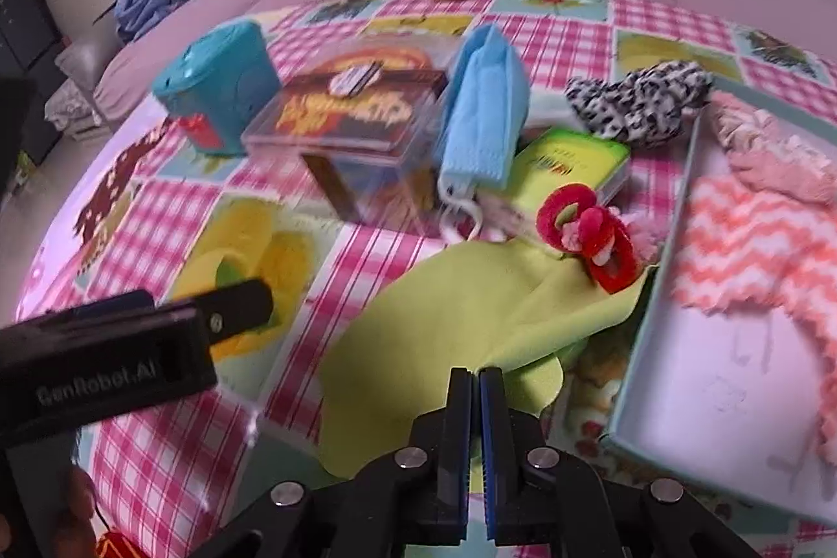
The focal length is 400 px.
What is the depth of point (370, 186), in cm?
17.3
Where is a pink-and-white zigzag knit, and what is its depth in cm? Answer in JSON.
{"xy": [805, 284], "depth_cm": 12.8}
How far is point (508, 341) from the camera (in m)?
0.134
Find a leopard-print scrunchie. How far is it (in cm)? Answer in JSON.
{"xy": [637, 97], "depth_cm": 17.9}
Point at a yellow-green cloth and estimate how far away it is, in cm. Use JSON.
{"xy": [457, 316], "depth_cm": 14.9}
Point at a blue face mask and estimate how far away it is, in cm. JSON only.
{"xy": [483, 110], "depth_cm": 15.8}
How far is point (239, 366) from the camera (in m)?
0.172
